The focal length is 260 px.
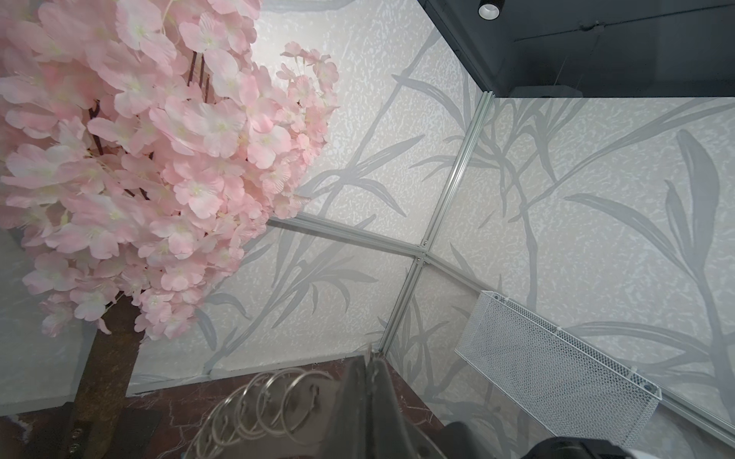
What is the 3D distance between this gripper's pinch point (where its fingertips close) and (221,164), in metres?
0.206

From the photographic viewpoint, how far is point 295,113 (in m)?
0.376

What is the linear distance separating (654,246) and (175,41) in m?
0.893

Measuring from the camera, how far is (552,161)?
0.739m

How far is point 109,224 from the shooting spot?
18.6 cm

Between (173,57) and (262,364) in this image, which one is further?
(262,364)

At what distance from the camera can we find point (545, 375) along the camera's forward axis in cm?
62.3

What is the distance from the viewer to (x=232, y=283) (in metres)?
0.586

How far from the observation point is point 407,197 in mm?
845

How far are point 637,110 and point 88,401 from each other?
46.23 inches

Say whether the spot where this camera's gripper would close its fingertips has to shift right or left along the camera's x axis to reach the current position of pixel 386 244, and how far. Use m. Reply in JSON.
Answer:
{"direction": "right", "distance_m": 0.064}

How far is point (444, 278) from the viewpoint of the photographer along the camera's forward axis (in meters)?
0.899

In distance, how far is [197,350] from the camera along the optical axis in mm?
580

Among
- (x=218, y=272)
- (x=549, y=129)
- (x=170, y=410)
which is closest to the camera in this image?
(x=218, y=272)

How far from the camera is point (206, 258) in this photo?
300 mm

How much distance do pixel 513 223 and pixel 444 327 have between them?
386 mm

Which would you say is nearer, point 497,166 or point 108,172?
point 108,172

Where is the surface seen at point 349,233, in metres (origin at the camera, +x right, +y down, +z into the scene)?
(-0.045, 0.014, 0.700)

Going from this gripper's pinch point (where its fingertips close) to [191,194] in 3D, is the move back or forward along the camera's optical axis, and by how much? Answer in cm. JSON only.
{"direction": "forward", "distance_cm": 12.4}

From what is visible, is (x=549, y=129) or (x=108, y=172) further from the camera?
(x=549, y=129)

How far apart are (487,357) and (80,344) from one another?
882 millimetres

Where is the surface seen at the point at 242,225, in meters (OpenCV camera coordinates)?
(-0.131, -0.003, 0.275)

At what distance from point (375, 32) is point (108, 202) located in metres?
0.617

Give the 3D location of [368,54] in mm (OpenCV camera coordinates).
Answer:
(6, -383, 605)

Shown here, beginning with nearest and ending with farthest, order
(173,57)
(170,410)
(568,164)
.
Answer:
(173,57) < (170,410) < (568,164)

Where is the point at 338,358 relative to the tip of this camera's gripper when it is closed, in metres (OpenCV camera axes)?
(-0.087, 0.345, 0.737)

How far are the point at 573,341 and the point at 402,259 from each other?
0.504m
